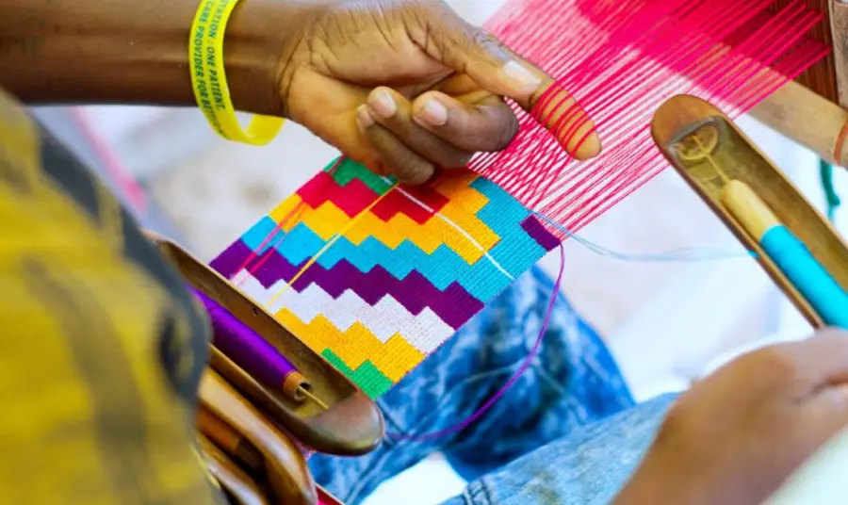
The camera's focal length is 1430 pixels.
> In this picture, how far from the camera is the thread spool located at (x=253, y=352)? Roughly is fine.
Roughly 23 in.
